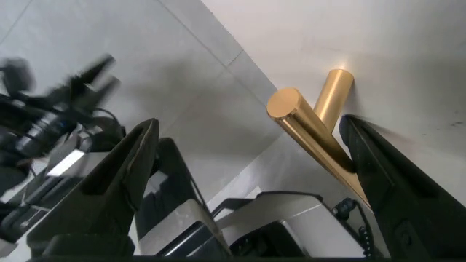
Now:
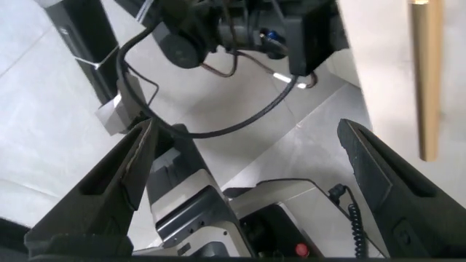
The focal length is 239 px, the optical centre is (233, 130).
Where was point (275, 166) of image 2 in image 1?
[282, 169]
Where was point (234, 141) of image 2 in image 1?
[237, 144]
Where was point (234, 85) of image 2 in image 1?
[230, 89]
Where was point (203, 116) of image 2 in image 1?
[198, 123]
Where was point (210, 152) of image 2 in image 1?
[212, 156]
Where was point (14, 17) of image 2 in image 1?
out of view
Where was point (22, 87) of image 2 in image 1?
out of view
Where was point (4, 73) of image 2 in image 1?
out of view
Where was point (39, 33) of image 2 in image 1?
out of view
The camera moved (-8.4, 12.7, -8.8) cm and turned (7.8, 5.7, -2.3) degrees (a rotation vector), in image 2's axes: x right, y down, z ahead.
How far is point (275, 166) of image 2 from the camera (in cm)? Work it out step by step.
Match in image 1: (282, 169)
Lens distortion: small
Corrected for the turn = (282, 169) rotated by (-7.8, -5.7, 2.3) degrees = (257, 204)
Shift in y = 204 − 166 = 38 px
Pixels from centre = 204 − 130 = 74 px
Depth = (focal length × move down − pixels from centre × move ahead) ÷ shift = (239 × 12.7 − 74 × (-8.8)) ÷ 38 = (3035.3 − (-651.2)) ÷ 38 = 3686.5 ÷ 38 = 97.0 cm
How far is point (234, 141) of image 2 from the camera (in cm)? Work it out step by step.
Match in image 1: (237, 144)
Lens distortion: small
Corrected for the turn = (237, 144) rotated by (-7.8, -5.7, 2.3) degrees = (212, 177)
Shift in y = 177 − 141 = 36 px
Pixels from centre = 177 − 130 = 47 px
Depth = (focal length × move down − pixels from centre × move ahead) ÷ shift = (239 × 12.7 − 47 × (-8.8)) ÷ 36 = (3035.3 − (-413.6)) ÷ 36 = 3448.9 ÷ 36 = 95.8 cm
